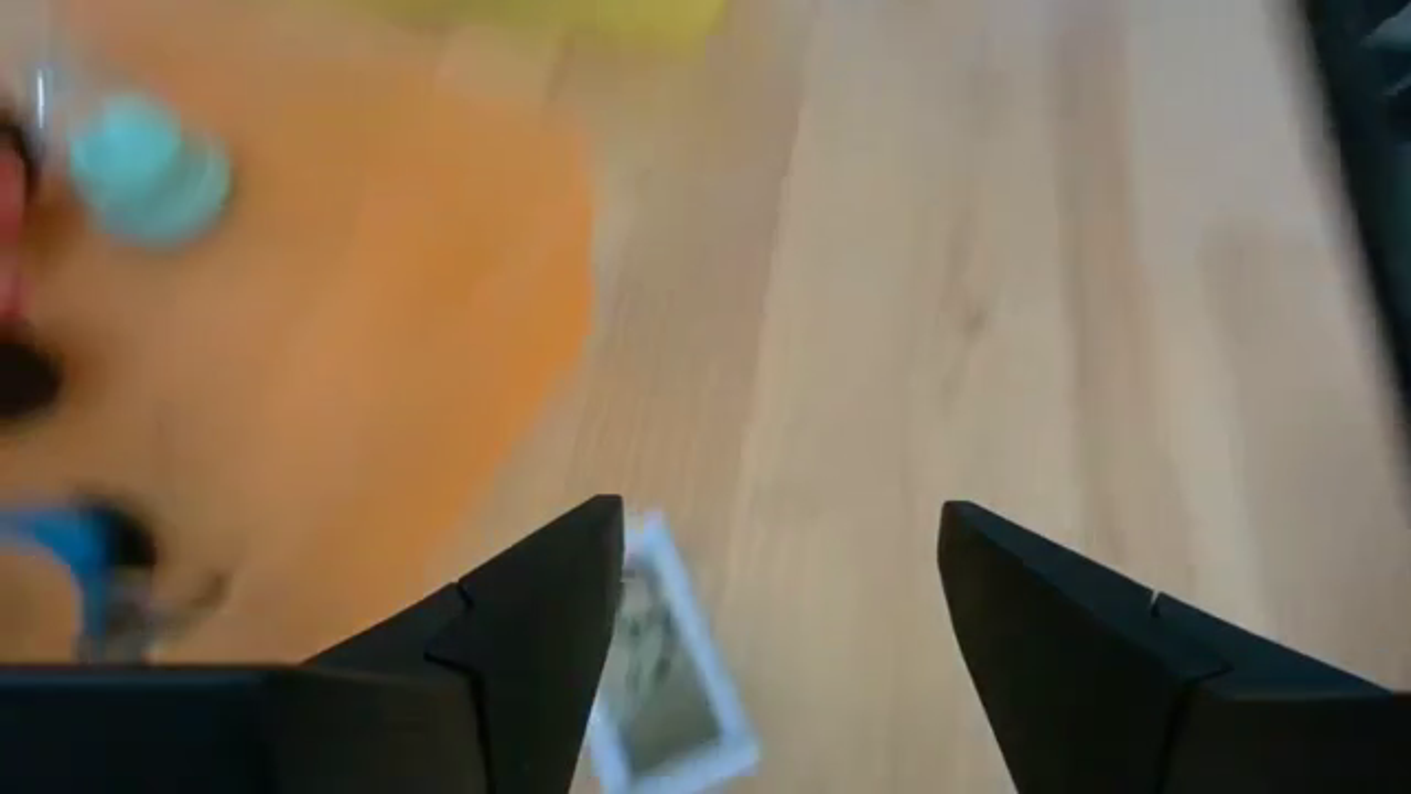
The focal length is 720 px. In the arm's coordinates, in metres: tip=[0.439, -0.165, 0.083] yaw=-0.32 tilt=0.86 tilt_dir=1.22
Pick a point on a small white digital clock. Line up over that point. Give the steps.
Small white digital clock: pixel (660, 678)
Going straight down, the gripper lands at: (744, 641)
Gap right in the image: about -0.021 m
Gap up in the image: about -0.009 m
Image right, in the arm's axes = (cos(yaw), sin(yaw)) = (cos(-0.32), sin(-0.32)) = (0.949, -0.315)
Image up, in the arm's axes = (-sin(yaw), cos(yaw)) = (0.315, 0.949)
Move = gap right * image right + gap up * image up = -0.021 * (0.949, -0.315) + (-0.009) * (0.315, 0.949) = (-0.023, -0.002) m
Goal = tip + move = (0.439, -0.165) + (-0.023, -0.002) = (0.416, -0.167) m
Distance to move = sqrt((-0.023)^2 + (-0.002)^2) = 0.023 m
Lined up to begin with (within 0.02 m)? 0.023 >= 0.02, so no
